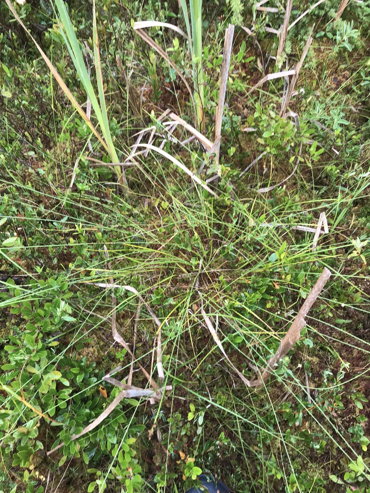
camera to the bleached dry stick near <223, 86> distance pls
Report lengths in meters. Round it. I'd estimate 0.76 meters.
